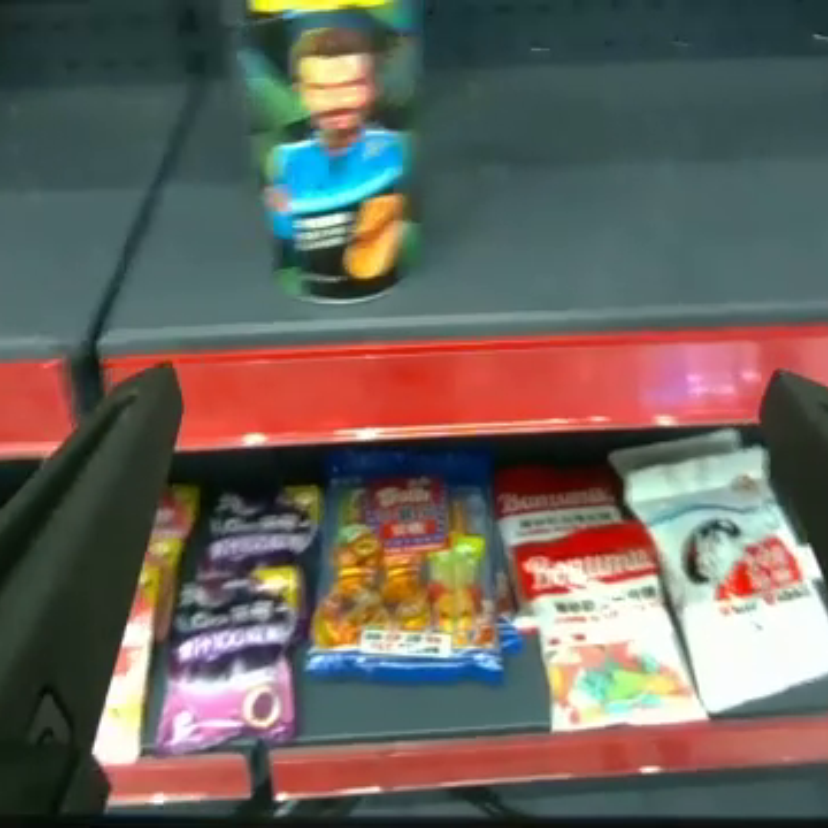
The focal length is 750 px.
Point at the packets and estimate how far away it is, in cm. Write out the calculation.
Pixel: (401, 573)
Opposite edges: (323, 566), (502, 566)
Span in the image = 502 − 323 = 179 px
Actual span ≈ 16.2 cm
Distance = focal length × actual span ÷ span in the image = 750 × 16.2 ÷ 179 = 67.9 cm
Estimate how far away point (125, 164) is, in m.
0.428
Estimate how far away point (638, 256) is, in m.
0.340
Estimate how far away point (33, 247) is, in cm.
36.6
